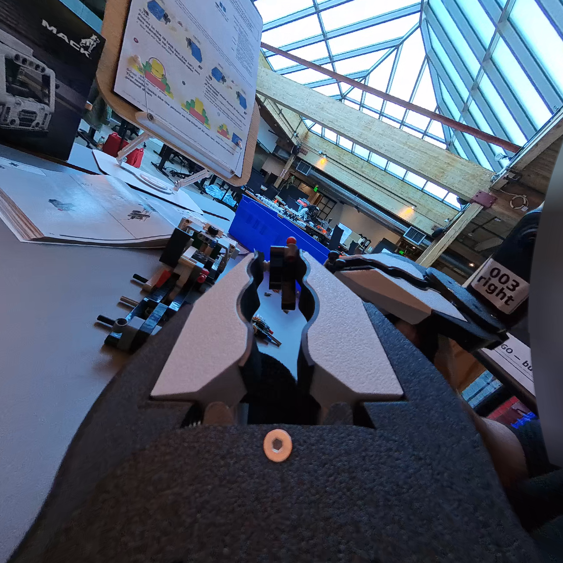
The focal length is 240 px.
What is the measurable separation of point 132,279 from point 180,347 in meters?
0.204

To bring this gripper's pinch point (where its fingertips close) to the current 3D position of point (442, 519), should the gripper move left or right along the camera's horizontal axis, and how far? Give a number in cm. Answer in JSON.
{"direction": "right", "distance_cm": 2.8}

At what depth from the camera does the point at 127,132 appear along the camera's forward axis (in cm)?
403.5

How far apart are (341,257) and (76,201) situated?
0.338 metres

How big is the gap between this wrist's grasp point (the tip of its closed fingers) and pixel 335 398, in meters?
0.099

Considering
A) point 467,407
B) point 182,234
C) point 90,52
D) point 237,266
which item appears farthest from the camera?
point 90,52

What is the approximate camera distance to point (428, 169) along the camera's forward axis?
476.2 cm

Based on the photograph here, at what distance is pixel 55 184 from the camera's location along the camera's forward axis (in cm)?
30.2

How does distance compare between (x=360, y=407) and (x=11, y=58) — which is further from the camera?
(x=11, y=58)

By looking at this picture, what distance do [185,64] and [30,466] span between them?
2.031 ft

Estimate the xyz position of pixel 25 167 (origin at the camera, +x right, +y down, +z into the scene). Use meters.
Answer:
(-0.319, -0.141, 0.294)

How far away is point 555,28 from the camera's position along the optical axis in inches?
120.65

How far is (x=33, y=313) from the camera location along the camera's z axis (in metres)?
0.156

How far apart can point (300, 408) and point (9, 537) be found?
11.5 cm

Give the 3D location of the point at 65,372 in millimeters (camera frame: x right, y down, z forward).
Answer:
(-126, 53, 138)

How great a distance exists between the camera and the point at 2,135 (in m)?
0.317

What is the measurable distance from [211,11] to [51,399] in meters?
0.727

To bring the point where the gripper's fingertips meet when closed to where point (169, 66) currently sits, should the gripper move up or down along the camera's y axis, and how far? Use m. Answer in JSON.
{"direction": "up", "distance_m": 0.382}

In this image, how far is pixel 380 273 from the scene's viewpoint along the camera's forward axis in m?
0.144

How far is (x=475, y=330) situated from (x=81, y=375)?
0.815 feet

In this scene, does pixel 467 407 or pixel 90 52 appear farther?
pixel 90 52

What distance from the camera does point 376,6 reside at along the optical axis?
4.623m

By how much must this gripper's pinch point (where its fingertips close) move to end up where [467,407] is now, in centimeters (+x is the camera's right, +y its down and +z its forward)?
(21.6, 16.0, 12.1)

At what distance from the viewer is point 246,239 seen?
23.26 inches

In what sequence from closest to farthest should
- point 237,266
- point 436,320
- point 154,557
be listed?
point 154,557
point 237,266
point 436,320

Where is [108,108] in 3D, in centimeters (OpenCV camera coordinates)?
(-225.9, -225.9, 307.7)

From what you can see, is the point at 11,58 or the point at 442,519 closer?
the point at 442,519
